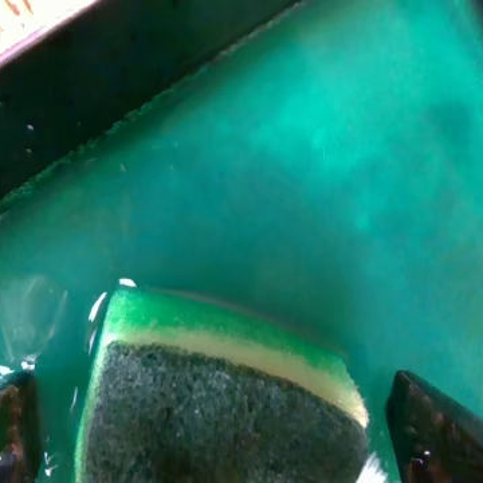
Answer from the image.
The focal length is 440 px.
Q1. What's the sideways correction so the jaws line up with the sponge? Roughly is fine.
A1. Right by 2 mm.

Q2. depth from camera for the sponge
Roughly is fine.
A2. 79 mm.

